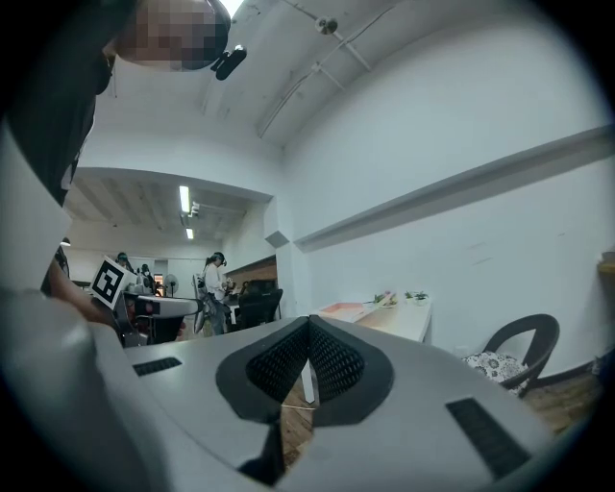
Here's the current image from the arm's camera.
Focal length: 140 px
From where this photo was taken, how far away is the point at (347, 297)?
[A] 2.84 meters
[B] 1.32 meters
[C] 6.13 meters
Answer: [B]
how far behind the point at (427, 159), depth-wise, is the point at (284, 252)?
[A] 1.17 meters
[B] 0.56 meters
Answer: [A]
Does the camera see the point at (190, 294) at a greater distance than the point at (292, 121)?
[A] Yes
[B] No
Answer: [A]
Report the depth value at the point at (288, 128).
[A] 4.71 meters
[B] 1.14 meters
[C] 2.93 meters
[D] 1.83 meters
Answer: [D]
Looking at this photo, what's the depth of the point at (216, 283)?
[A] 3.70 meters
[B] 1.84 meters
Answer: [B]
